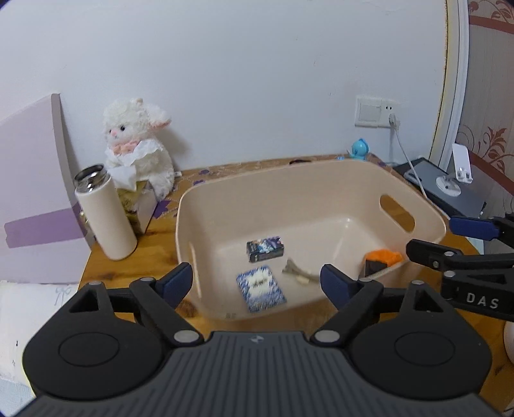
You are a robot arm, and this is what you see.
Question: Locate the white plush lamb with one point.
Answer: <136, 140>

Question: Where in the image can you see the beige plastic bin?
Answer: <205, 205>

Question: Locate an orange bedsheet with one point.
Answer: Not in view.

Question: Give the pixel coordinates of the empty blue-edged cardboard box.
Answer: No empty blue-edged cardboard box in view.

